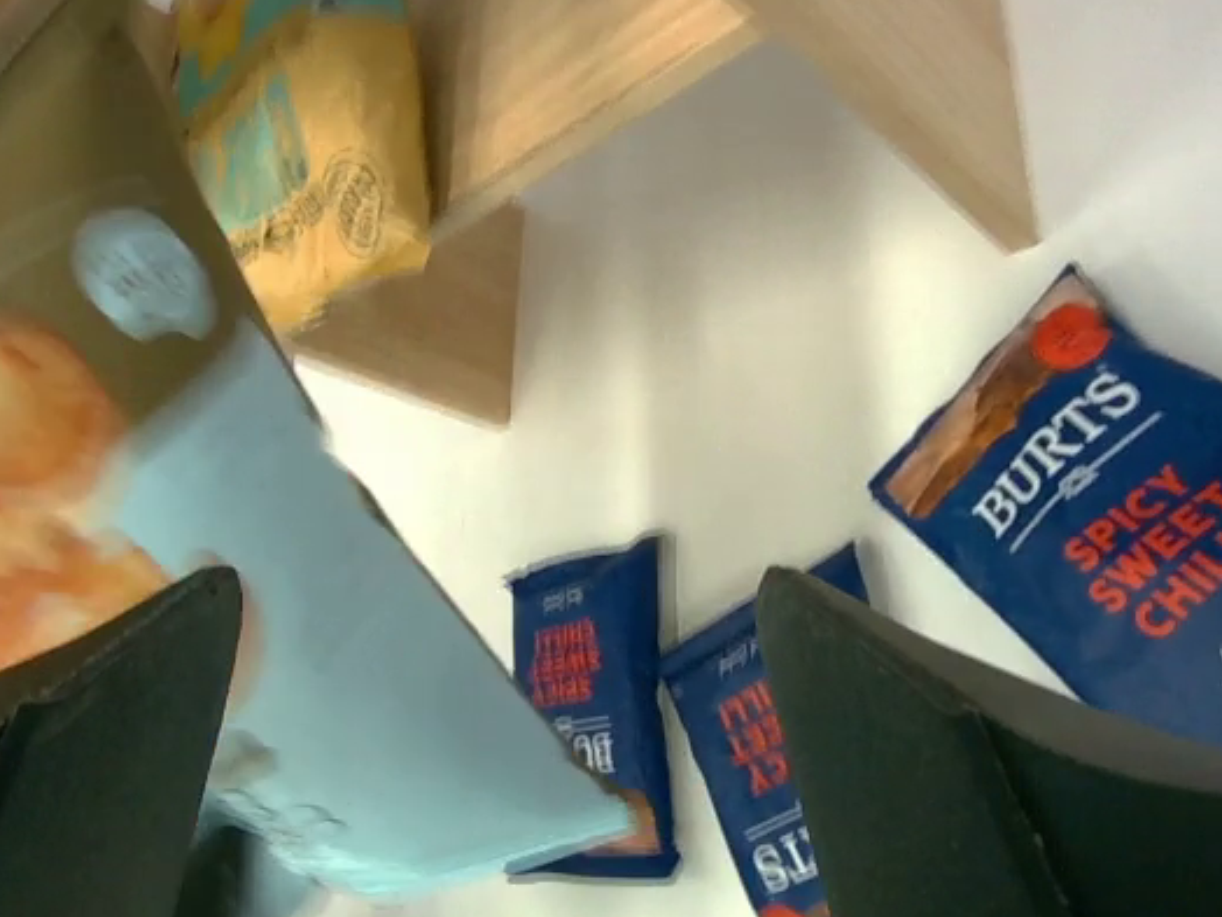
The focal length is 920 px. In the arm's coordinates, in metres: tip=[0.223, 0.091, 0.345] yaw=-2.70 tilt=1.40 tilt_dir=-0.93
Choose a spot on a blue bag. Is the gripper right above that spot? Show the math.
Blue bag: pixel (586, 621)
Where the gripper would land: (1162, 747)
Error right in the picture ≈ -0.276 m
Error up in the picture ≈ 0.104 m
Picture right, in the arm's axes = (cos(yaw), sin(yaw)) = (cos(-2.70), sin(-2.70)) = (-0.904, -0.427)
Picture up, in the arm's axes = (-sin(yaw), cos(yaw)) = (0.427, -0.904)
Move = error right × picture right + error up × picture up = -0.276 × (-0.904, -0.427) + 0.104 × (0.427, -0.904) = (0.294, 0.024) m
New position = tip + move = (0.223, 0.091) + (0.294, 0.024) = (0.517, 0.115) m
Length of the move = √(0.294² + 0.024²) = 0.295 m
Lined up (within 0.02 m)? 0.295 ≥ 0.02, so no
